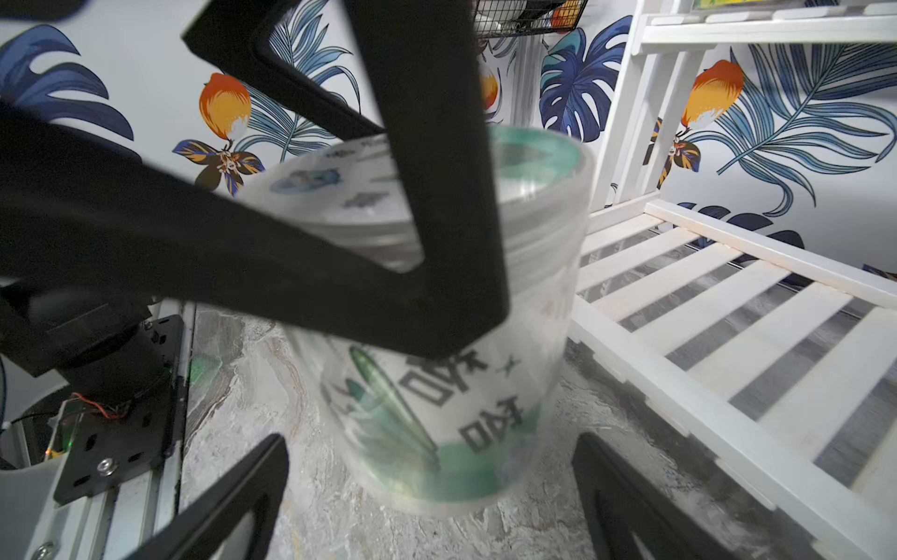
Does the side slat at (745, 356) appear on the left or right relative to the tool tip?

I'm going with right.

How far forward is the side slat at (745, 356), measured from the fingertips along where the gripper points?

About 82mm along the axis.

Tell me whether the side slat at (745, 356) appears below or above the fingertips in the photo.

In the photo, the side slat at (745, 356) is above the fingertips.

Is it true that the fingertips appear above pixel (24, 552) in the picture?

Yes.

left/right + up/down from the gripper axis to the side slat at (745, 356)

The gripper should go 180mm to the right and 34mm down.

